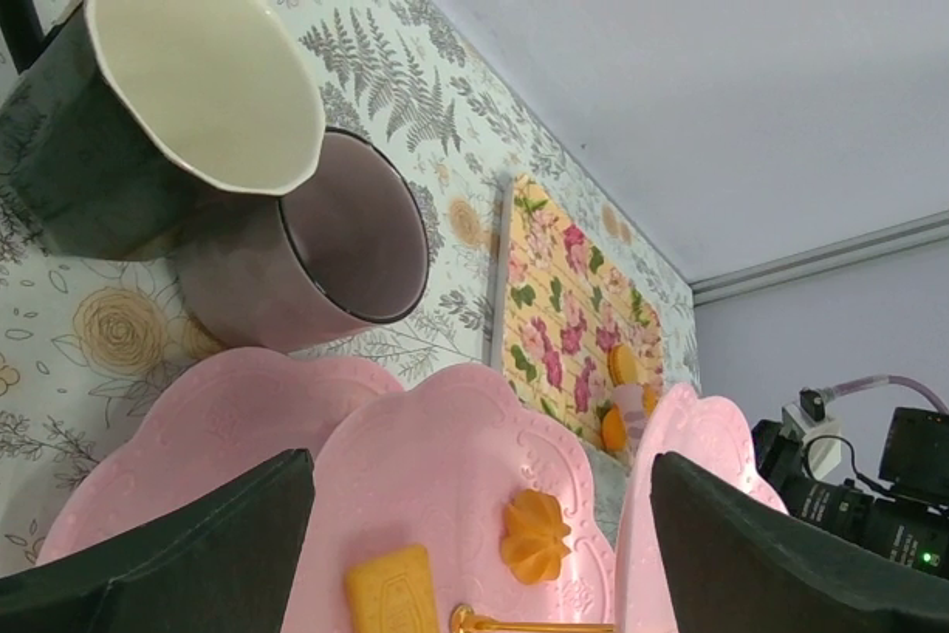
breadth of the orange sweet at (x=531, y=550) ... 1 inch
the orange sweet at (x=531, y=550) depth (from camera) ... 11 inches
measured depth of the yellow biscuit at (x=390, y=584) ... 9 inches
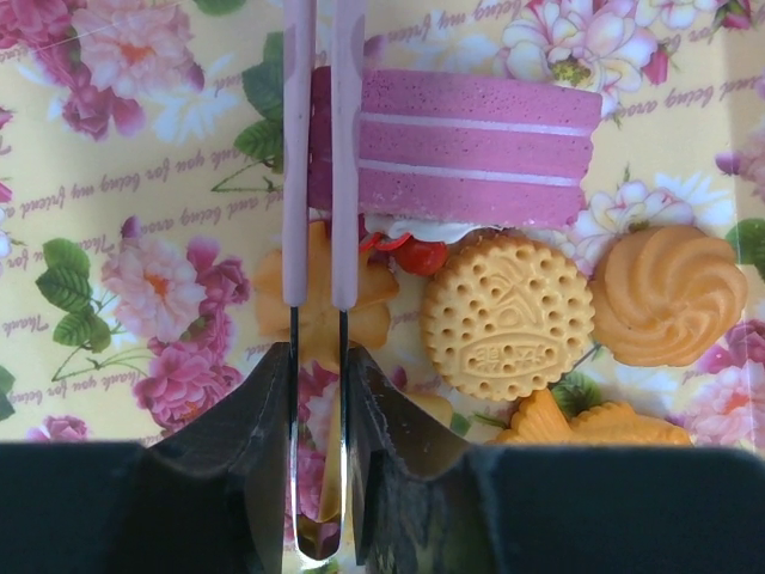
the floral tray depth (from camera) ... 6 inches
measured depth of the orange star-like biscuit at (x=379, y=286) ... 6 inches
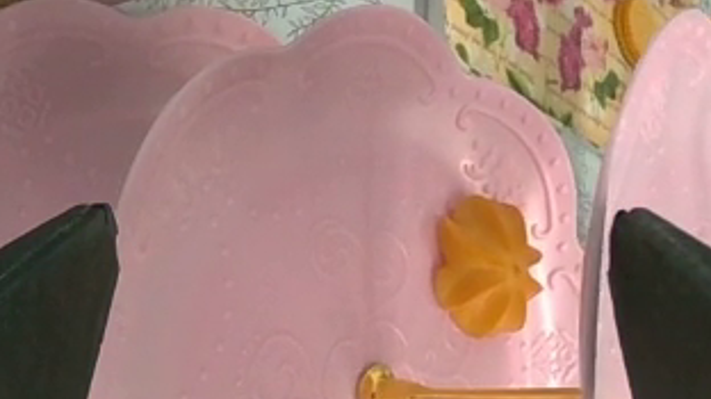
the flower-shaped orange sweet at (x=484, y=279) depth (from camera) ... 11 inches
